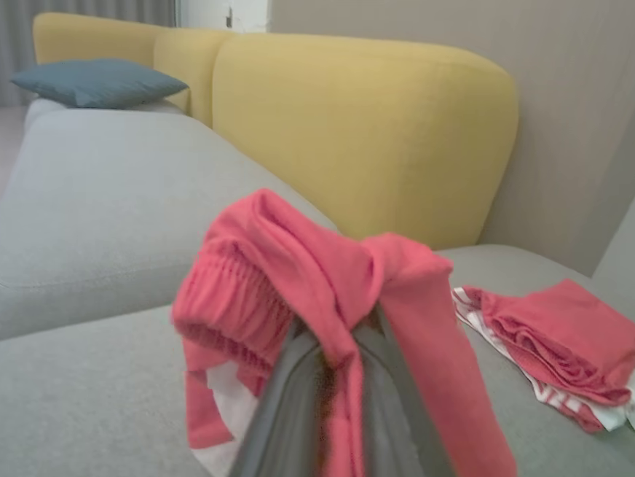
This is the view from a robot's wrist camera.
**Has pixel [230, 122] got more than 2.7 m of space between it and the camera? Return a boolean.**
False

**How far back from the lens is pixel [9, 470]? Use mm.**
207 mm

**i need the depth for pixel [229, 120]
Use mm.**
1306 mm

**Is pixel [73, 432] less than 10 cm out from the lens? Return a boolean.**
False

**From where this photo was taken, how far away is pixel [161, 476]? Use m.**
0.213 m

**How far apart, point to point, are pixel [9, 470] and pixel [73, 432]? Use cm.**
3.7 cm

